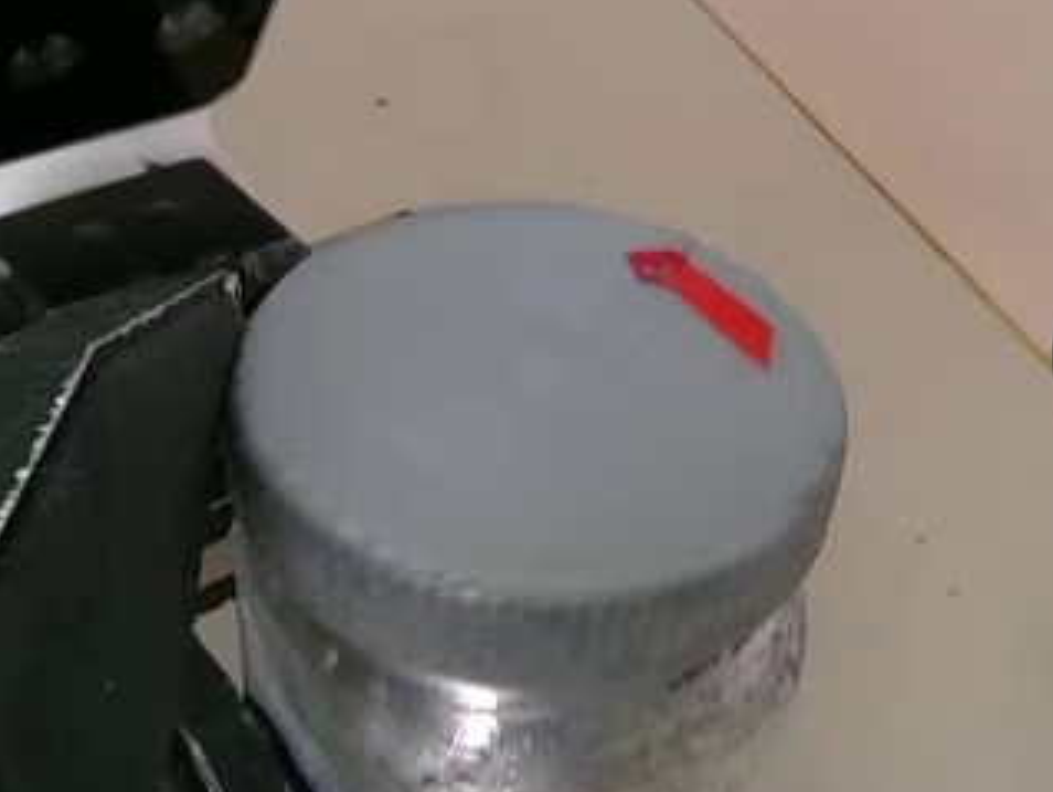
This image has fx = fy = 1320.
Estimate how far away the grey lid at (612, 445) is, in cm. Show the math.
Actual span ≈ 4.4 cm
Edge pixels: (236, 445), (846, 445)
Span in the image = 846 - 236 = 610 px
Distance from the camera = focal length × actual span / span in the image = 1320 × 4.4 / 610 = 9.5 cm
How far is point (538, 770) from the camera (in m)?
0.091
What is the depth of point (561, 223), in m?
0.115
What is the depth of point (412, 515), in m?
0.085
